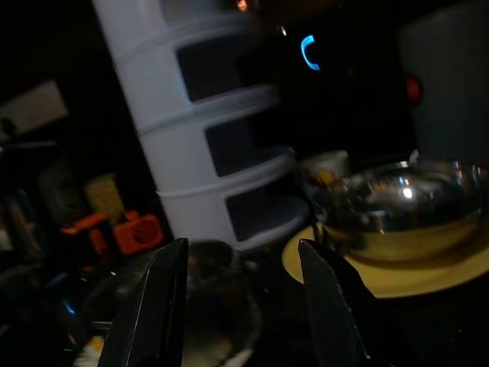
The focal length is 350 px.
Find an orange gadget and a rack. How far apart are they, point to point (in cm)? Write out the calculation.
Orange gadget: pixel (119, 236), depth ≈ 64.1 cm
Rack: pixel (196, 128), depth ≈ 46.1 cm
Offset across the image ≈ 22.2 cm
Depth offset = 64.1 − 46.1 = 18.0 cm
Straight-line distance = √(offset across the image² + depth offset²) = √(22.2² + 18.0²) = 28.6 cm
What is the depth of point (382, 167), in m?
0.437
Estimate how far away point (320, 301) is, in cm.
9.2
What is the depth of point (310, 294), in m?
0.102
